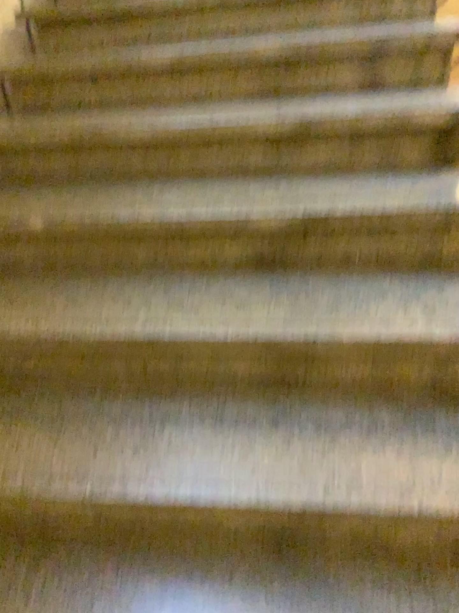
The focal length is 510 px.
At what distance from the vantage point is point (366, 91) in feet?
5.47

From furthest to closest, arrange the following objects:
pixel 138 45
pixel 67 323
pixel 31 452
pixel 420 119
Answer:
pixel 138 45 → pixel 420 119 → pixel 67 323 → pixel 31 452

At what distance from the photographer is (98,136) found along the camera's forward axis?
158 cm

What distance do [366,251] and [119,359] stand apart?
680mm

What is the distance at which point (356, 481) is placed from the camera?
3.19ft

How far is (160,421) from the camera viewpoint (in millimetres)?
1157

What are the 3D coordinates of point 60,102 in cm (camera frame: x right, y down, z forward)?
(-61, -71, 182)

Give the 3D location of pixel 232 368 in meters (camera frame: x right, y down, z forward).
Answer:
(0.01, 0.16, 1.21)

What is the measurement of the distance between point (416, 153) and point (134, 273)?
2.85 feet

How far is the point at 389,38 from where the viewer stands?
1771 mm

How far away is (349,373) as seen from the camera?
1.17 meters

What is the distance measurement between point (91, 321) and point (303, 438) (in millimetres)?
576

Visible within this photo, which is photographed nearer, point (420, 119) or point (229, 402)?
point (229, 402)

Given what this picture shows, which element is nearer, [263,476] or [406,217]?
[263,476]

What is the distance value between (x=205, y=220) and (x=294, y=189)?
292mm

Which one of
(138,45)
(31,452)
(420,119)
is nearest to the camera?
(31,452)

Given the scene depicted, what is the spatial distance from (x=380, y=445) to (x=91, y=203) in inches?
40.7

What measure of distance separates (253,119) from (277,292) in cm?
60

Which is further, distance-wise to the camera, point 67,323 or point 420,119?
point 420,119

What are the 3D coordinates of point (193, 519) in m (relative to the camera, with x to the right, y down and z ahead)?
(-0.07, 0.44, 1.02)

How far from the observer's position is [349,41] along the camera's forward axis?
1812mm

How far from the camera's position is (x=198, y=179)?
5.16 ft

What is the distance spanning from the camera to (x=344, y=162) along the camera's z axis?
148 centimetres
